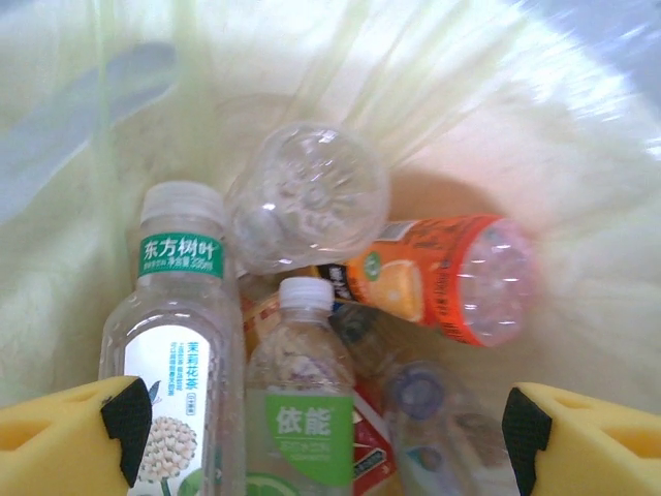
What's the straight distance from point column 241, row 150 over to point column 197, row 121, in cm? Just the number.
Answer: 4.8
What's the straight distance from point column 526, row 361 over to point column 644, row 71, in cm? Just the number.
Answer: 14.6
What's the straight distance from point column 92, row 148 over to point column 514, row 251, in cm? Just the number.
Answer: 19.5
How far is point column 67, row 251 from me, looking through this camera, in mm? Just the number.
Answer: 159
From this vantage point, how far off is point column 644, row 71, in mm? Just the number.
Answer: 160
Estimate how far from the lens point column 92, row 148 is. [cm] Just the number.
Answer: 15.9
